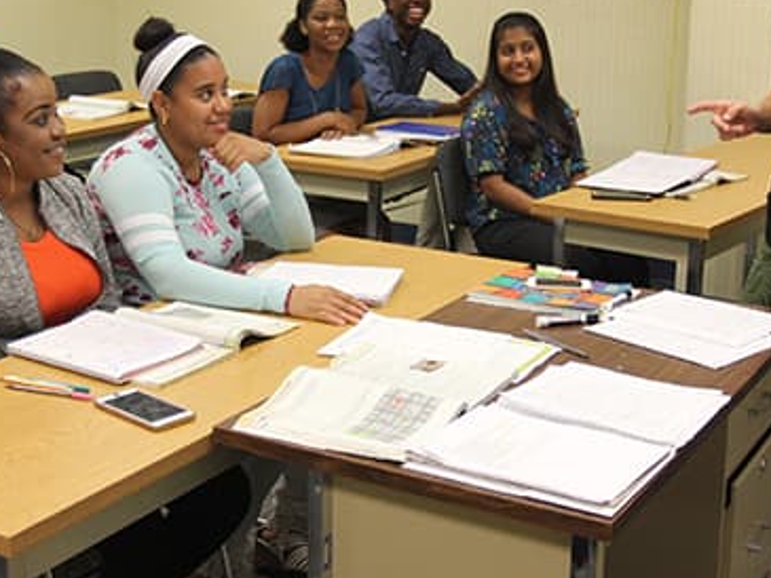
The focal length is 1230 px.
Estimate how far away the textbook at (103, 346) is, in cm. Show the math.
Edges: (7, 352), (200, 341)
True size ≈ 32.4 cm
Size in the image = √((200 - 7)² + (352 - 341)²) = 193 px
Depth = focal length · true size / size in the image = 1230 · 32.4 / 193 = 206.5 cm
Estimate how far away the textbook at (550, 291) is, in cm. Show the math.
Edges: (478, 288), (631, 297)
True size ≈ 30.1 cm
Size in the image = √((631 - 478)² + (297 - 288)²) = 153 px
Depth = focal length · true size / size in the image = 1230 · 30.1 / 153 = 242.0 cm
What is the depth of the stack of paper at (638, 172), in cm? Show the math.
Edges: (577, 184), (715, 161)
True size ≈ 39.9 cm
Size in the image = √((715 - 577)² + (184 - 161)²) = 140 px
Depth = focal length · true size / size in the image = 1230 · 39.9 / 140 = 350.6 cm
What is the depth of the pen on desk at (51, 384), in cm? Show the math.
Edges: (1, 379), (90, 392)
True size ≈ 14.1 cm
Size in the image = √((90 - 1)² + (392 - 379)²) = 90 px
Depth = focal length · true size / size in the image = 1230 · 14.1 / 90 = 192.7 cm
